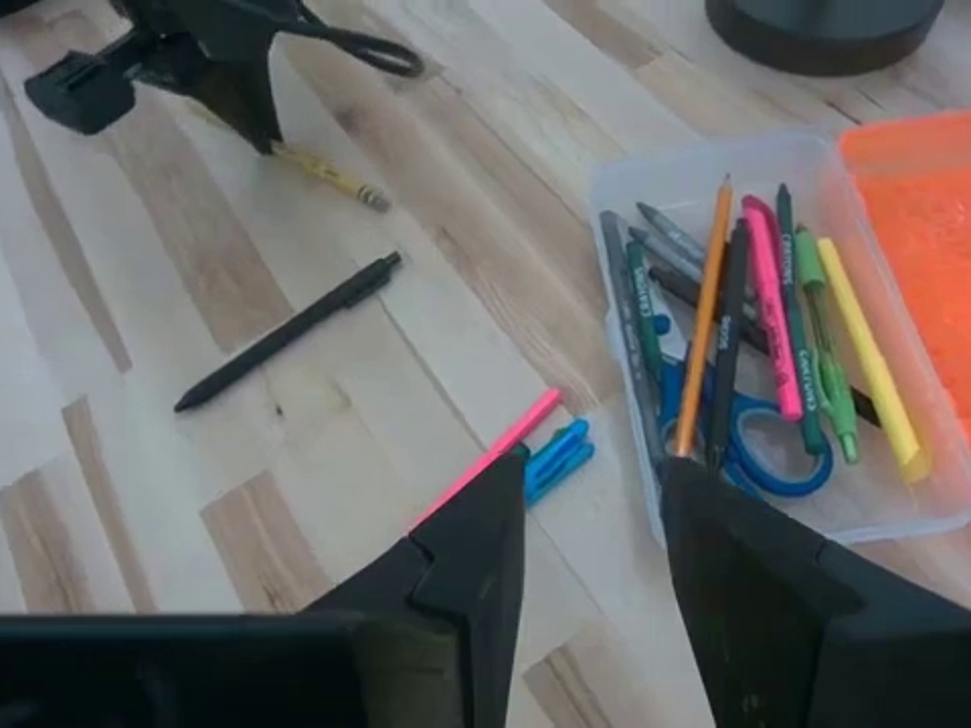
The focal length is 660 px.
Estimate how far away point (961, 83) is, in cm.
40.8
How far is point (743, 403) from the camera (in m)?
0.309
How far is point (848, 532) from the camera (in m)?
0.272
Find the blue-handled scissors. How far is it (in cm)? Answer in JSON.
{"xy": [753, 407], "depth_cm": 30.7}
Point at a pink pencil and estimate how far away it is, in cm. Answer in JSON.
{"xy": [753, 205], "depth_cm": 35.8}
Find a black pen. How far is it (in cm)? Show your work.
Position in the image: (371, 280)
Endpoints: (174, 410), (399, 259)
Size in the image = sqrt((399 - 174)^2 + (410 - 259)^2) = 271 px
Real size: about 14.4 cm
Depth = focal length * real size / size in the image = 660 * 14.4 / 271 = 35.1 cm
